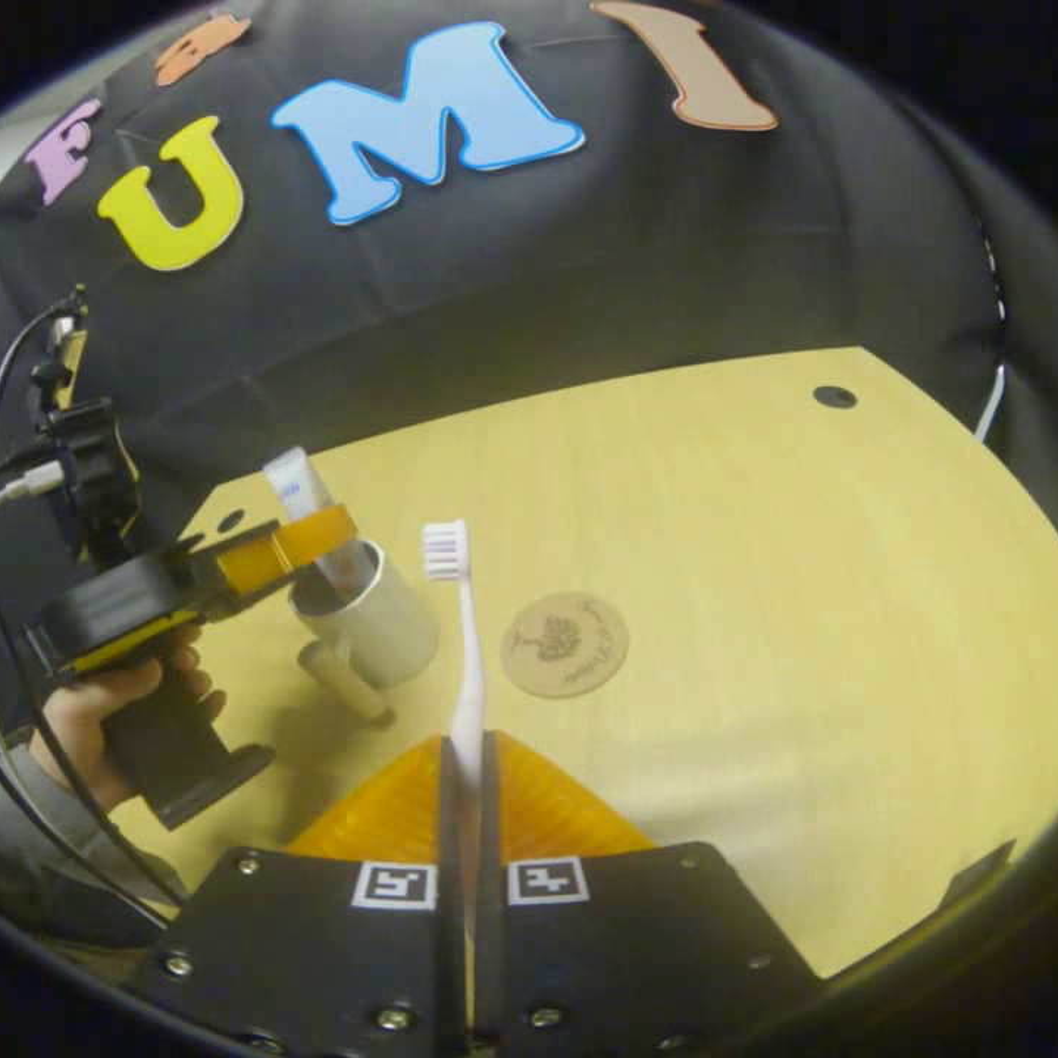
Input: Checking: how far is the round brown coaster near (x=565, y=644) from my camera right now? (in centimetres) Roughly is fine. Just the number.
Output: 28
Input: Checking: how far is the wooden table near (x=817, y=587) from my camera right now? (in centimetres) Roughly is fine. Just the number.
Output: 24
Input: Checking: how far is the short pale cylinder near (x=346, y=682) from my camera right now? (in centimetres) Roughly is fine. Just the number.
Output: 23
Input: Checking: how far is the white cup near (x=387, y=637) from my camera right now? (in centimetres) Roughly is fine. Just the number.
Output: 27
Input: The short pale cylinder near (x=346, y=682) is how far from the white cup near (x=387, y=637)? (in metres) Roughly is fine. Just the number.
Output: 0.05
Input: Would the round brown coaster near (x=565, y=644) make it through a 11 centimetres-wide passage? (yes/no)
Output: yes
